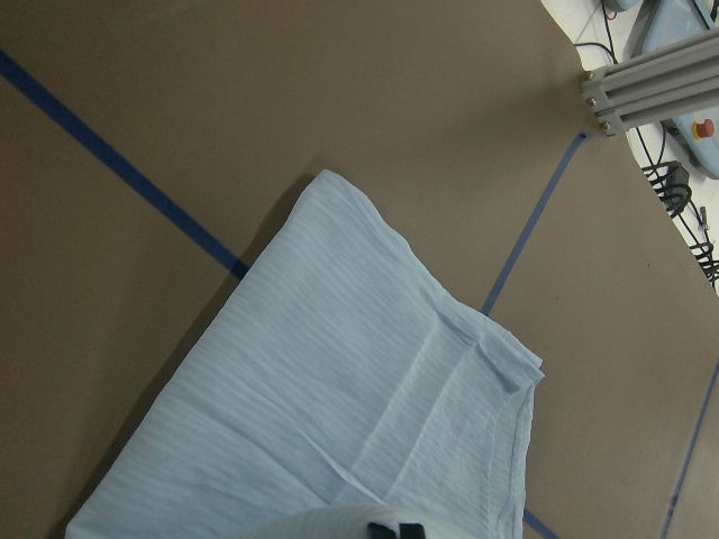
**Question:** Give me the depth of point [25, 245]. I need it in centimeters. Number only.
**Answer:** 27.4

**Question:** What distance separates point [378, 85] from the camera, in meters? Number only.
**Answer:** 0.404

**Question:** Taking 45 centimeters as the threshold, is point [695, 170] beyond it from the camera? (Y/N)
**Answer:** Y

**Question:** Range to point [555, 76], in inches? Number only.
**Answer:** 20.7

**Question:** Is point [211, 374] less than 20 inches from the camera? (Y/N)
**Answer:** Y

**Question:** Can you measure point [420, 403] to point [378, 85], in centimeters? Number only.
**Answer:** 25.0

